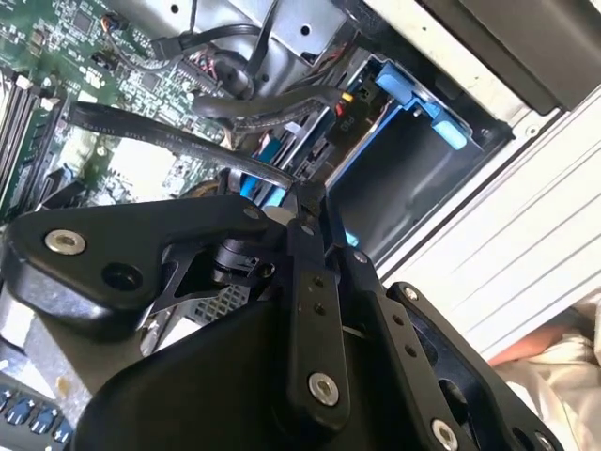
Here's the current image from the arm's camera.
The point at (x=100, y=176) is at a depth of 33.1 cm.
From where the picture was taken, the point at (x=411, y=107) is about 19.1 cm away.
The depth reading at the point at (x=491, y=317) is 41.4 cm.
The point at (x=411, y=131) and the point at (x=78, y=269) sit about 23.5 cm from each other.
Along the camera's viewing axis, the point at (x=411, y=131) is 25.6 cm out.
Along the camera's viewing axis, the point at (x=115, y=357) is 6.6 cm out.
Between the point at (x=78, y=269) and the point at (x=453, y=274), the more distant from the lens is the point at (x=453, y=274).
